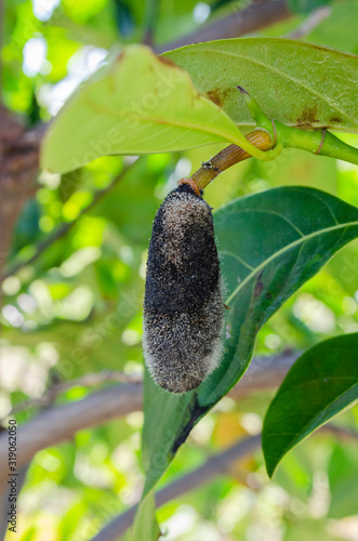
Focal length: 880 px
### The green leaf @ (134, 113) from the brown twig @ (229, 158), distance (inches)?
It comes to 2.0 inches.

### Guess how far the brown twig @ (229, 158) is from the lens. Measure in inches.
11.8 inches from the camera.

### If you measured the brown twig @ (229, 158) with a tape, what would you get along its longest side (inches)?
It's 1.2 inches long.

